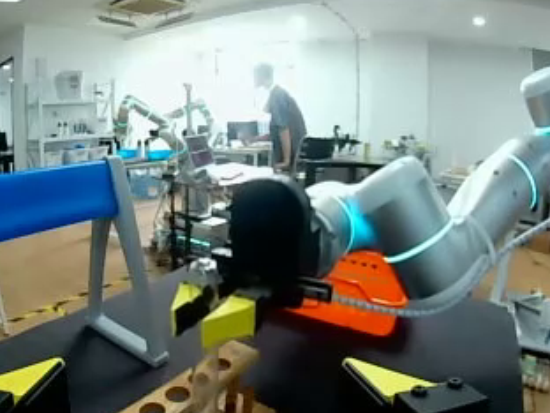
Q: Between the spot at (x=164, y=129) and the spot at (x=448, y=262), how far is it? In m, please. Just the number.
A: 2.8
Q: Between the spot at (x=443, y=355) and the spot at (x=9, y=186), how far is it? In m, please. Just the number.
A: 0.6
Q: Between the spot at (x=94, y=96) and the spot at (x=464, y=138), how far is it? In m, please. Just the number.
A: 5.1
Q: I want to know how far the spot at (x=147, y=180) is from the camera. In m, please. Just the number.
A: 5.2
